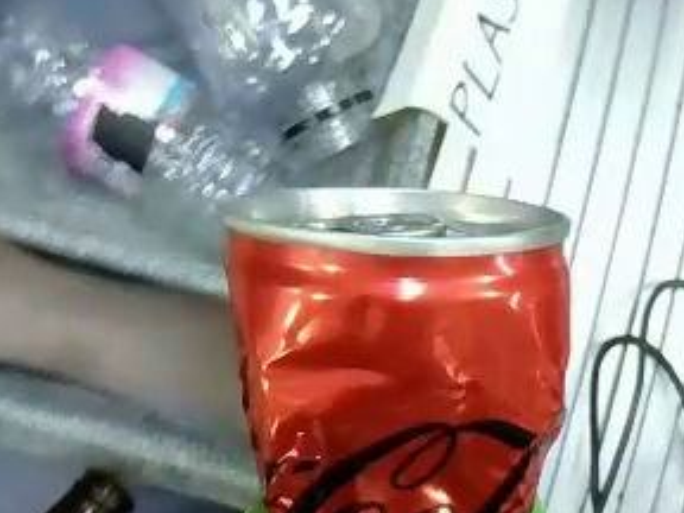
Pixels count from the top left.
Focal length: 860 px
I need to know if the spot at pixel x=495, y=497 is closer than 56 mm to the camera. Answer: no
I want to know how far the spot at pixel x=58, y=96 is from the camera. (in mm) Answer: Somewhere near 325 mm.
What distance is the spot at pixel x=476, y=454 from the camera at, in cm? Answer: Its depth is about 11.1 cm.
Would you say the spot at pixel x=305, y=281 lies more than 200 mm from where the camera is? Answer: no
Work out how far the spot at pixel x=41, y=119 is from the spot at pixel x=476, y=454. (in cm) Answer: I'd say 26.1 cm.
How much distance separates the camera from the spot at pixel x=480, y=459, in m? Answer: The camera is 0.112 m from the spot at pixel x=480, y=459.
